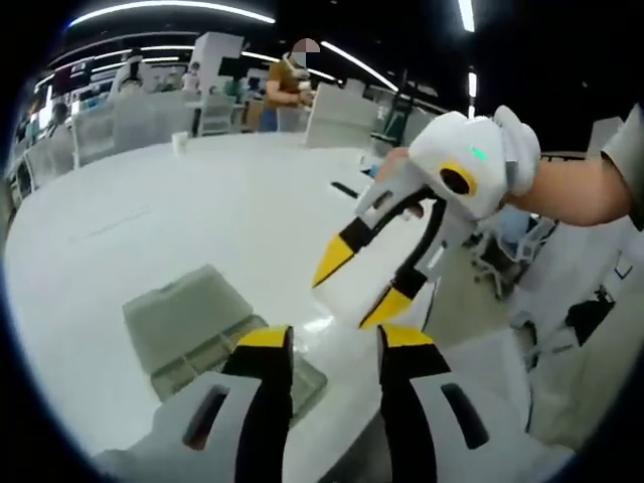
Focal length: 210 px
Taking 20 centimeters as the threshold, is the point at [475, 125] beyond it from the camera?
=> No
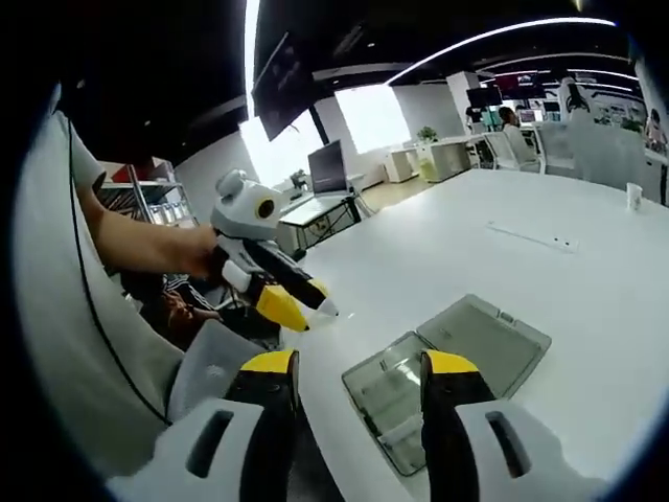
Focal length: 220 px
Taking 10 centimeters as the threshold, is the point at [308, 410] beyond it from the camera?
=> Yes
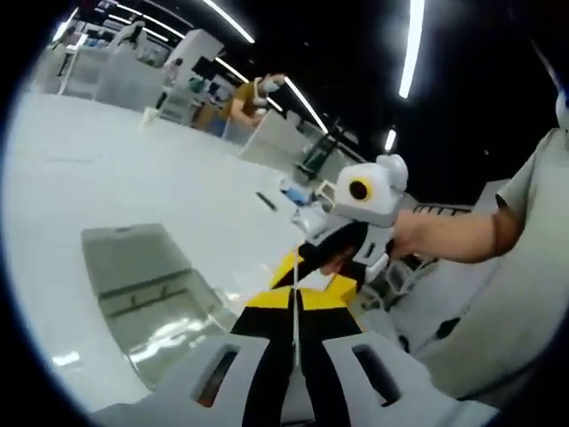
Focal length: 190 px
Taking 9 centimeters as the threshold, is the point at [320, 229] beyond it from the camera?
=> Yes
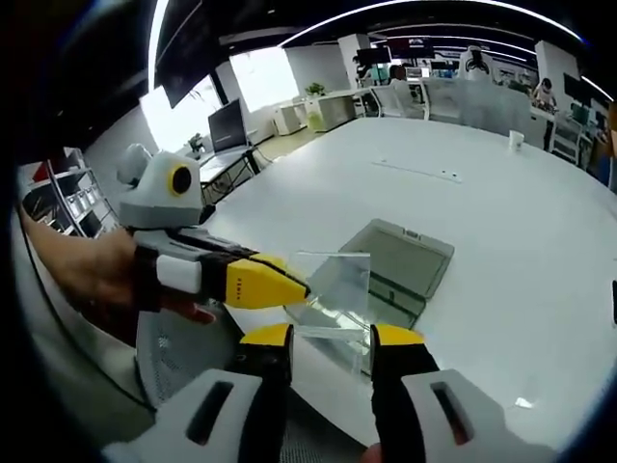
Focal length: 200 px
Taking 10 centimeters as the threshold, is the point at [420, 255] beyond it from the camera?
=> Yes
